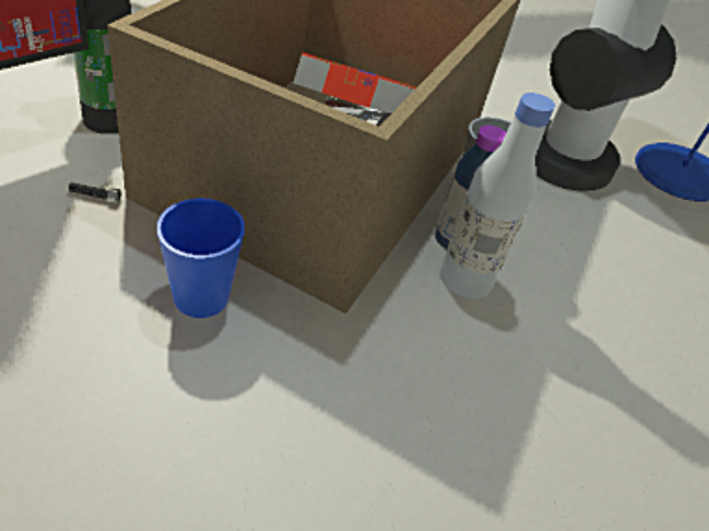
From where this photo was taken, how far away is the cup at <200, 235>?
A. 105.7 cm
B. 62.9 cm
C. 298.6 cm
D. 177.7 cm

B

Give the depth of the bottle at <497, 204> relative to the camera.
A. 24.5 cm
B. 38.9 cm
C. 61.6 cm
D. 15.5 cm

C

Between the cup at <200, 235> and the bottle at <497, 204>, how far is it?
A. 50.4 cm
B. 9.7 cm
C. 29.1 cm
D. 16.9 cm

C

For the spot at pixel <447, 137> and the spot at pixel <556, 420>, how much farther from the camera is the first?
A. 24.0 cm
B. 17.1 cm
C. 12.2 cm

C

